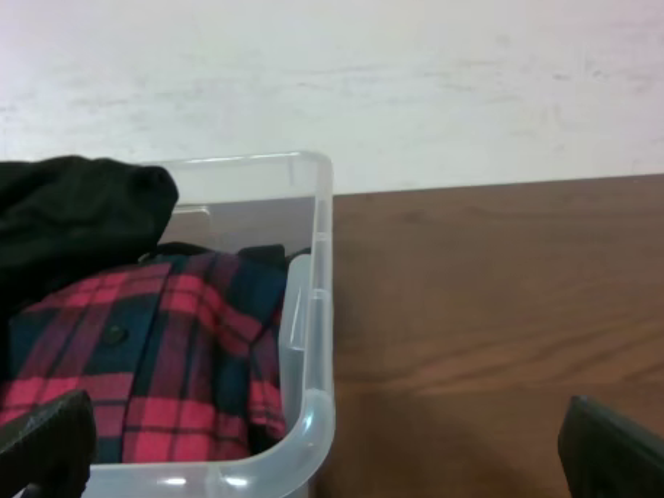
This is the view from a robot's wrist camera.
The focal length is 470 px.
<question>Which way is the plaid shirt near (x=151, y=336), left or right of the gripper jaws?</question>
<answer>left</answer>
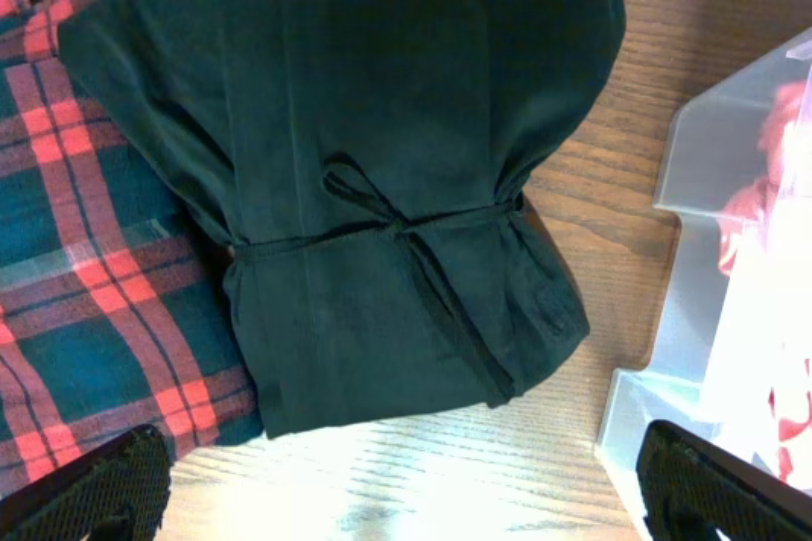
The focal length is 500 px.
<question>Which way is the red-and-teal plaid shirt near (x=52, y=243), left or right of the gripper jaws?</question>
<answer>left</answer>
